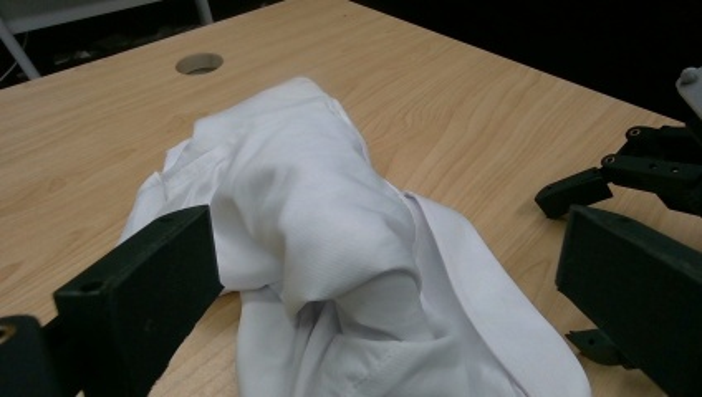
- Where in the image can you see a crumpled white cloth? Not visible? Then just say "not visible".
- (331, 217)
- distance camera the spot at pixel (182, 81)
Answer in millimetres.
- 363 mm
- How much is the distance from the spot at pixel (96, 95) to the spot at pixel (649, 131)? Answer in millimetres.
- 448 mm
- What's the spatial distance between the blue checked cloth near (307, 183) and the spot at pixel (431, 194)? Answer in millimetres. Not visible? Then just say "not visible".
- not visible
